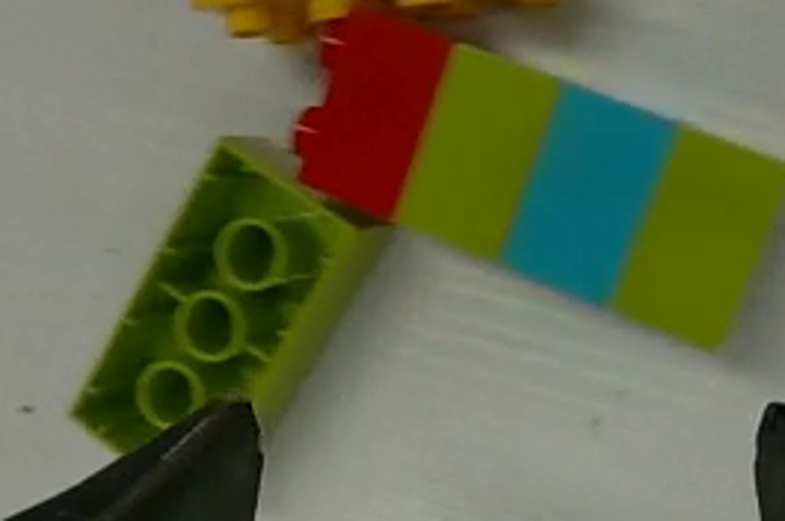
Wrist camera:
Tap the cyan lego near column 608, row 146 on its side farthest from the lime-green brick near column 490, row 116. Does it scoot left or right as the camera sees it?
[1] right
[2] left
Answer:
2
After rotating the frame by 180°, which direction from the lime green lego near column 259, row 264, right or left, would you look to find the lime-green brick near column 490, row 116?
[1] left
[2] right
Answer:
1
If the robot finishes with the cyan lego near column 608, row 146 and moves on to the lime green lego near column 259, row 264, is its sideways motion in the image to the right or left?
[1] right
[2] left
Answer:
2
